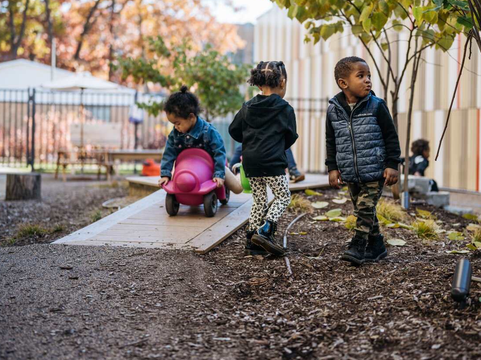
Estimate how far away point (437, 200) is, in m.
7.42
